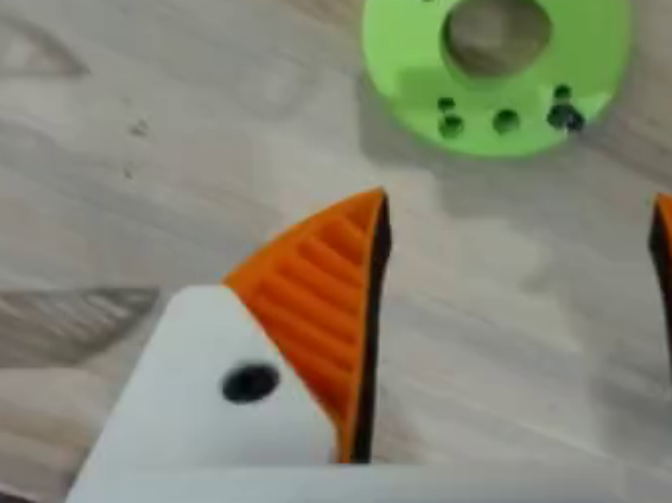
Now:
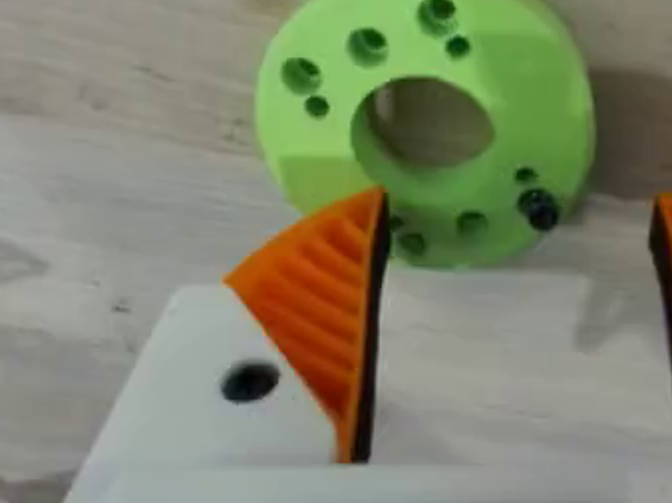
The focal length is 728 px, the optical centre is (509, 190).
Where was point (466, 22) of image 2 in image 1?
out of view
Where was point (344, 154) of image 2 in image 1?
[433, 35]
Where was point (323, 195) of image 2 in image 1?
[401, 65]
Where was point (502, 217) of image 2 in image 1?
[532, 122]
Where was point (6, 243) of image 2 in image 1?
[56, 41]
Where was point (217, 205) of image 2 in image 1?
[280, 59]
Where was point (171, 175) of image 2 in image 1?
[251, 21]
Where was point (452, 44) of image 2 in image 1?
out of view
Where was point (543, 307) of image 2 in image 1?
[518, 217]
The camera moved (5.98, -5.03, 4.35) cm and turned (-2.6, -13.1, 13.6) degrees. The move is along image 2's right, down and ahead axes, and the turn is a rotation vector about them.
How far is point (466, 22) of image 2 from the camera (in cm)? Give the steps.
Match in image 1: out of view, so can't triangulate
Depth ≈ 17.1 cm
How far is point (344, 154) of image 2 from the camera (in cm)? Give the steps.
Match in image 1: (433, 35)
Lens distortion: small
Without the rotation = (433, 35) rotated by (2.6, 13.1, -13.6) degrees = (560, 4)
Parallax in x = 560 − 344 = 216 px
Pixels from centre = 560 − 509 = 51 px
Depth = (focal length × move right − pixels from centre × move ahead) / parallax = (728 × 5.98 − 51 × 4.35) / 216 = (4353.44 − 221.85) / 216 = 4131.59 / 216 = 19.1 cm
